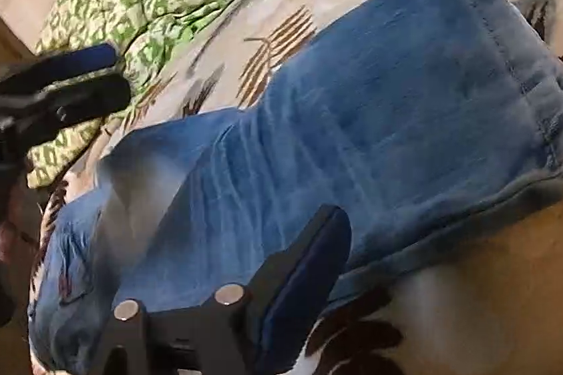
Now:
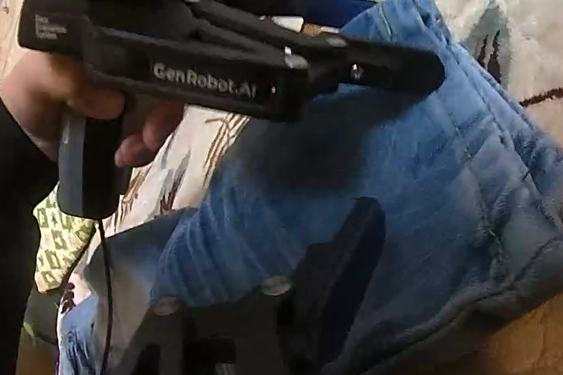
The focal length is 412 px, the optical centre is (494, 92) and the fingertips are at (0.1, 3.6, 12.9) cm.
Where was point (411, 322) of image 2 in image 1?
[469, 200]
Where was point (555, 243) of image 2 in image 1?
out of view
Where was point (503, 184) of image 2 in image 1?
[558, 108]
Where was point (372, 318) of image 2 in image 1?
[423, 199]
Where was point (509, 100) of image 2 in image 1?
[551, 54]
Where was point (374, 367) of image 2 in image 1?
[426, 238]
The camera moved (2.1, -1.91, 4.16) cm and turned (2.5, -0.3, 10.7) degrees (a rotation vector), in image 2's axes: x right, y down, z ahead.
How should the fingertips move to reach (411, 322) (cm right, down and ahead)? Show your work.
Same point in image 1: (469, 200)
Lens distortion: too large to triangulate
Depth ≈ 11.5 cm
Right of the camera ≈ -2.7 cm
Down from the camera ≈ 7.4 cm
Offset = (right, down, depth) − fingertips = (-2.7, 7.4, 11.5) − (0.1, 3.6, 12.9) = (-2.8, 3.8, -1.4) cm
Between the fingers? no
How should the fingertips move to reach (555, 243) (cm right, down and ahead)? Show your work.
Same point in image 1: out of view, so can't triangulate
Depth ≈ 11.3 cm
Right of the camera ≈ 1.8 cm
Down from the camera ≈ 4.4 cm
Offset = (right, down, depth) − fingertips = (1.8, 4.4, 11.3) − (0.1, 3.6, 12.9) = (1.7, 0.8, -1.6) cm
Between the fingers? yes
